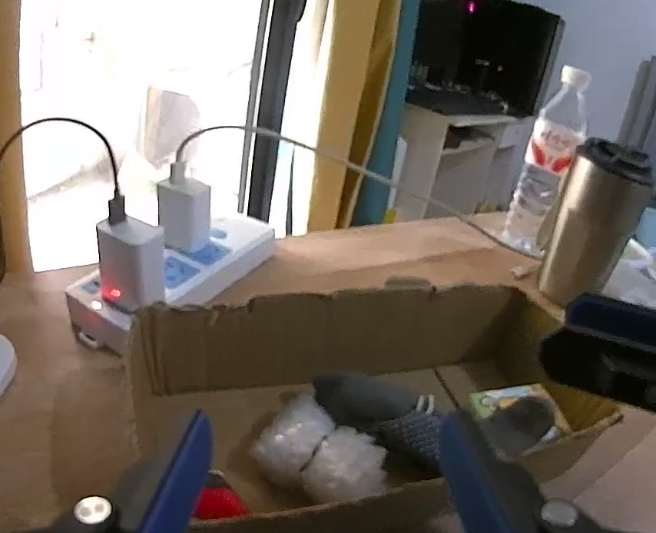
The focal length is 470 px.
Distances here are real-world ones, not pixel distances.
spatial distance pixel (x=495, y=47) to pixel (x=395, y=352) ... 1.8 m
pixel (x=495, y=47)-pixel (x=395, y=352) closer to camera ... pixel (x=395, y=352)
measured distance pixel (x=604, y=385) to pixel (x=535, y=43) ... 1.9 m
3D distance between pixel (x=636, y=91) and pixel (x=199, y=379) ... 2.2 m
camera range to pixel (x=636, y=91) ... 1.7 m
